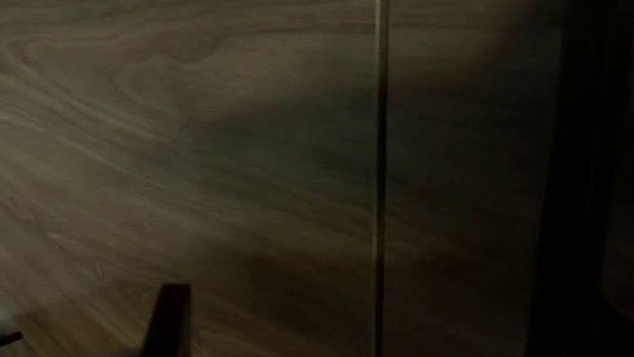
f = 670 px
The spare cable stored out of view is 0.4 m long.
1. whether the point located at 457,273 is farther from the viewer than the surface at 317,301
No
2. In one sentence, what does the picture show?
It shows a dimly lit close view of a brown wood-grain surface with a thin, near-vertical seam and a few dark shapes around it.
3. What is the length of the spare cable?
0.4 m
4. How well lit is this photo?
Dim, with heavy shadows
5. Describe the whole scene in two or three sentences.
A brown surface with a wood-grain pattern fills most of the view, crossed by a thin, roughly vertical line or seam right of the middle. The right side falls into deep shadow with a dark band, and dark shapes, possibly parts of the gripper, poke in at the lower left.
